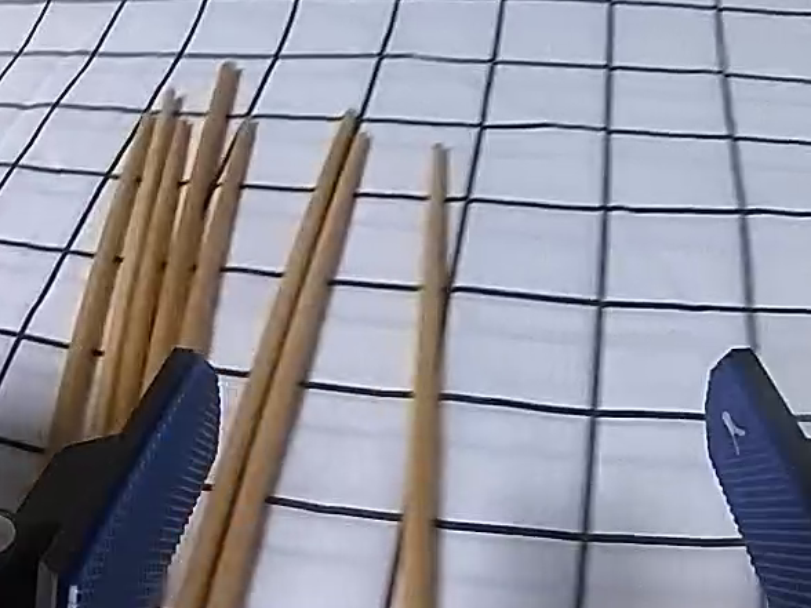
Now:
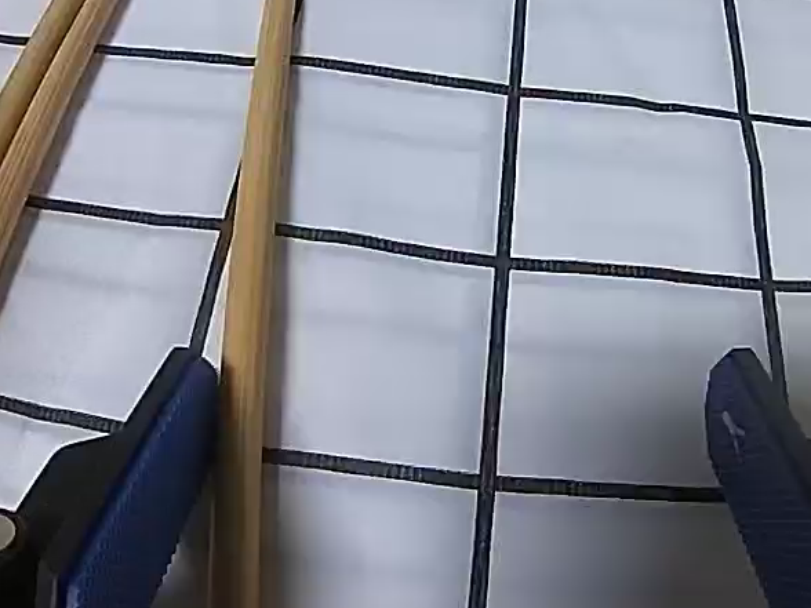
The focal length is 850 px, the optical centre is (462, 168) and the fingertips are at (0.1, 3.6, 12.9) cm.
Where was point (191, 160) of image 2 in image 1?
[390, 355]
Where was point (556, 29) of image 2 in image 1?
[626, 258]
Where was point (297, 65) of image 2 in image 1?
[451, 290]
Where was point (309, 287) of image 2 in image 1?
[472, 431]
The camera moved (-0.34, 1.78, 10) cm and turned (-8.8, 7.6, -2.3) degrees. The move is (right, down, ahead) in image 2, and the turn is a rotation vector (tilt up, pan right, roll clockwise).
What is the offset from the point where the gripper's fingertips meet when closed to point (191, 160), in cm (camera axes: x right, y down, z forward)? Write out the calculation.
Same point in image 1: (390, 355)
Lens distortion: too large to triangulate
Depth by eye: about 15.0 cm
Right of the camera: about -5.0 cm
Down from the camera: about -0.2 cm
From the fingertips = (right, down, depth) - fingertips = (-5.0, -0.2, 15.0) - (0.1, 3.6, 12.9) = (-5.1, -3.8, 2.1) cm
Between the fingers? no
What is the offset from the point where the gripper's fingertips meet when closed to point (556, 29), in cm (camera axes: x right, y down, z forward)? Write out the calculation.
Same point in image 1: (626, 258)
Lens distortion: small
With the camera's turn undone = (626, 258) rotated by (8.8, -7.6, 2.3) degrees = (510, 131)
Parallax in y = 131 - 29 = 102 px
Pixels from centre = 131 - 168 = -37 px
Depth = (focal length * move down - pixels from centre * move ahead) / parallax = (850 * 1.78 - (-37) * 10) / 102 = (1513 - (-370)) / 102 = 1883 / 102 = 18.5 cm
Right of the camera = (x - centre x) * depth / focal length = (556 - 462) * 18.5 / 850 = 2.0 cm
Down from the camera = (y - centre y) * depth / focal length = (29 - 168) * 18.5 / 850 = -3.0 cm
From the fingertips = (right, down, depth) - fingertips = (2.0, -3.0, 18.5) - (0.1, 3.6, 12.9) = (1.9, -6.6, 5.6) cm
Between the fingers? no
